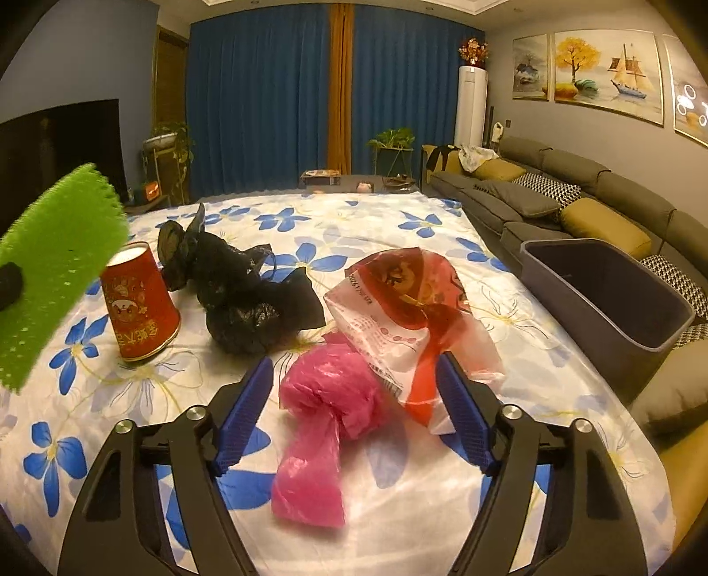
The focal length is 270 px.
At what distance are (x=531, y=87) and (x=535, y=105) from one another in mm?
227

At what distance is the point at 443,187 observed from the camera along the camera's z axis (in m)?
2.15

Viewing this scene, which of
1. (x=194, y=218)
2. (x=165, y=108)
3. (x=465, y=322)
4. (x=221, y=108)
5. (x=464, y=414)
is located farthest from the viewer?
(x=221, y=108)

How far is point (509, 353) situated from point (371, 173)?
10.501 ft

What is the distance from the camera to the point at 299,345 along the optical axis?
0.677ft

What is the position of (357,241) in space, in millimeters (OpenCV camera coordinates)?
(7, -66, 373)

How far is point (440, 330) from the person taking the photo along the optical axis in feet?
0.57

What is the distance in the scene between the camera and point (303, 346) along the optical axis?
8.13 inches

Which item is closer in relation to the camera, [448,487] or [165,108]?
[448,487]

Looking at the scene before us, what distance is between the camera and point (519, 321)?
0.794ft

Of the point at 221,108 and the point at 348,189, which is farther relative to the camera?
the point at 221,108

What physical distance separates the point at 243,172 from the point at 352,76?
169.6cm

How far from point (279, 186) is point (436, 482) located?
331.2 centimetres

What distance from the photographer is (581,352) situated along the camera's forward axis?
196 millimetres

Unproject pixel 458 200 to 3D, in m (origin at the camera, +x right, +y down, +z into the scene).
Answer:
(0.811, -0.684, 1.906)

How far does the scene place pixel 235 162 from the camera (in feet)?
9.06

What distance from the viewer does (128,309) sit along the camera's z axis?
0.16 m
